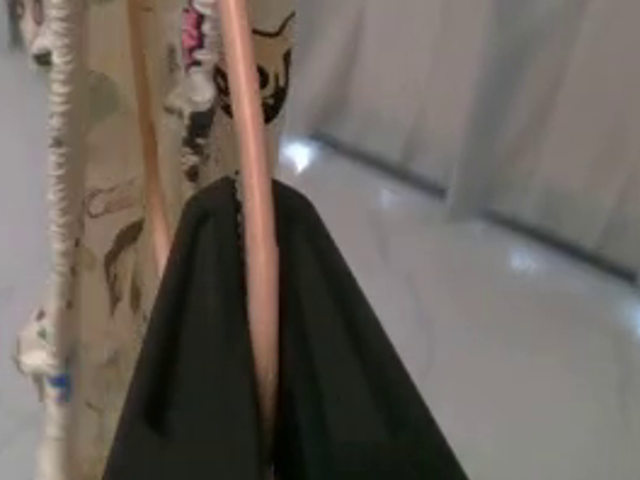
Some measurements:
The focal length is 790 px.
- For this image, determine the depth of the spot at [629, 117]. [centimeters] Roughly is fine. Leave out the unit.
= 143
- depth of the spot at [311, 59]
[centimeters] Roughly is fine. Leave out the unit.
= 168
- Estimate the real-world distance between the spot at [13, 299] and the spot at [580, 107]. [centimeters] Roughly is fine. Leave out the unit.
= 107
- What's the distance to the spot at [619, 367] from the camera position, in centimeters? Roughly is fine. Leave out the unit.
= 145
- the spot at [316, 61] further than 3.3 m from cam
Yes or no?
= no
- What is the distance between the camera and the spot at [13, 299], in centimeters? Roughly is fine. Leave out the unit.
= 138
